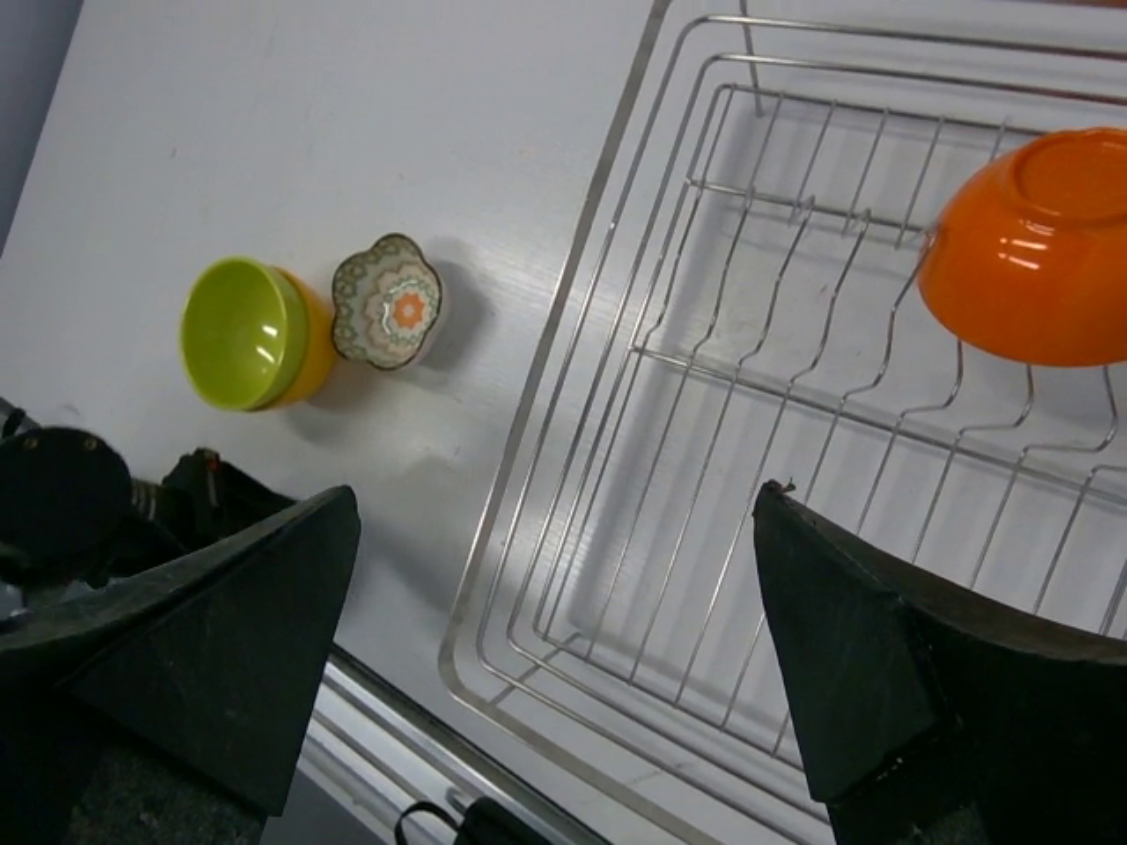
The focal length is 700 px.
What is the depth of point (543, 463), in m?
0.477
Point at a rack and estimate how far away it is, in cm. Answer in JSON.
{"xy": [749, 338], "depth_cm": 42.5}
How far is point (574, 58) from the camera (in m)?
0.490
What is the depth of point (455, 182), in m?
0.523
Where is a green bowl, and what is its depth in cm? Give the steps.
Position in the image: (243, 324)
Endpoints: (243, 257), (243, 409)
Size in pixels = 409 − 257 = 152 px
Physical size ≈ 11.1 cm
Distance = focal length × physical size / size in pixels = 700 × 11.1 / 152 = 51.1 cm
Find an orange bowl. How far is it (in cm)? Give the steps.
Position in the image: (1023, 271)
Endpoints: (1023, 148), (1023, 361)
Size in pixels = 361 − 148 = 213 px
Physical size ≈ 9.2 cm
Distance = focal length × physical size / size in pixels = 700 × 9.2 / 213 = 30.2 cm
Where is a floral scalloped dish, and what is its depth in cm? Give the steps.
Position in the image: (390, 298)
Endpoints: (389, 235), (389, 368)
Size in pixels = 368 − 235 = 133 px
Physical size ≈ 9.7 cm
Distance = focal length × physical size / size in pixels = 700 × 9.7 / 133 = 51.1 cm
